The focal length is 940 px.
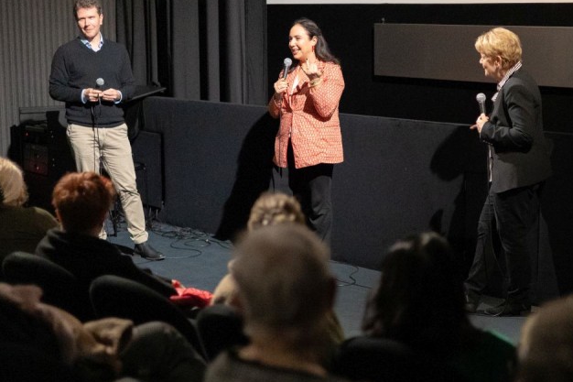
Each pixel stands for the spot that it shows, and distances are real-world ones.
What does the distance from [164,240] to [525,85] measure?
285cm

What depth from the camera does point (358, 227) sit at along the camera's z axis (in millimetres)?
5449

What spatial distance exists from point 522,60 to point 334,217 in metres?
1.43

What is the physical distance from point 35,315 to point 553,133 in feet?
9.95

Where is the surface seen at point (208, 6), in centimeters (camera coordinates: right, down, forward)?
(-56, -132, 672)

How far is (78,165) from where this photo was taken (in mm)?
5657

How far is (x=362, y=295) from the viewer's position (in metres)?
4.95

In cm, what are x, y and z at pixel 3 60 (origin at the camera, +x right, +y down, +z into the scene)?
(-220, -101, 733)

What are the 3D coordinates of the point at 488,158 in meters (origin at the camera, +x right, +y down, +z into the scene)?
(0.98, -0.16, 4.56)

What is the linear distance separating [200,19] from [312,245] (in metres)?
5.38

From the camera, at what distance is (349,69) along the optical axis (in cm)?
653

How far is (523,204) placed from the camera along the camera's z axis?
4.36 m

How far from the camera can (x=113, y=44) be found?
5.73m

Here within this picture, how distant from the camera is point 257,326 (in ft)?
5.57

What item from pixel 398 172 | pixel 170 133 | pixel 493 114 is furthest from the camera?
pixel 170 133

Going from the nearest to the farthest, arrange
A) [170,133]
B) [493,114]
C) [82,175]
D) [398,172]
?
[82,175], [493,114], [398,172], [170,133]

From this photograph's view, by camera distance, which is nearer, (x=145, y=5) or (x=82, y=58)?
(x=82, y=58)

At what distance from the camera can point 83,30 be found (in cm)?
557

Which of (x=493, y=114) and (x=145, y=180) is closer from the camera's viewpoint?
(x=493, y=114)

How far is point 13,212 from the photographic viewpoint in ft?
11.6

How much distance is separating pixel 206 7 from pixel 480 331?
16.1ft

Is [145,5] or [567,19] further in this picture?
[145,5]

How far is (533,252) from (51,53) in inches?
175
